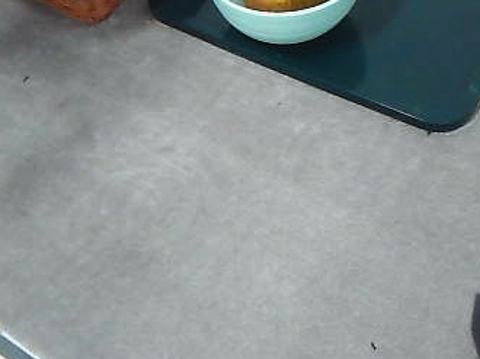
From the camera's view, the hand is located, with respect to the teal bowl seen at (266, 15), on the left.
The horizontal direction the teal bowl seen at (266, 15) must move in the image to reach the dark rectangular plate seen at (438, 26) is right.
